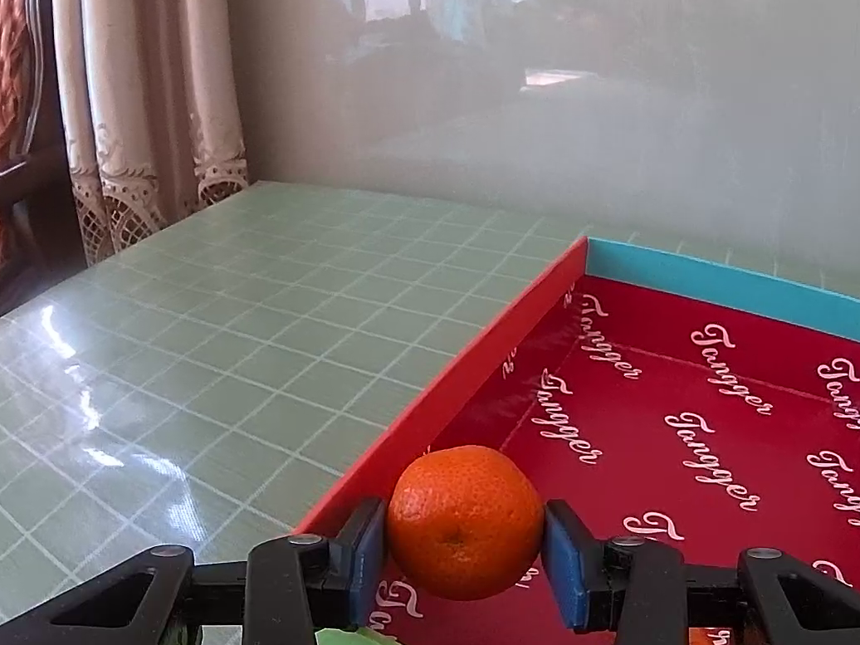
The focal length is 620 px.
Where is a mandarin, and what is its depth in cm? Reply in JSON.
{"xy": [463, 511], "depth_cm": 12.1}
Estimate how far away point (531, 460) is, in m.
0.246
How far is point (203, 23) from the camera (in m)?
0.518
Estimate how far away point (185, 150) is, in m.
0.595
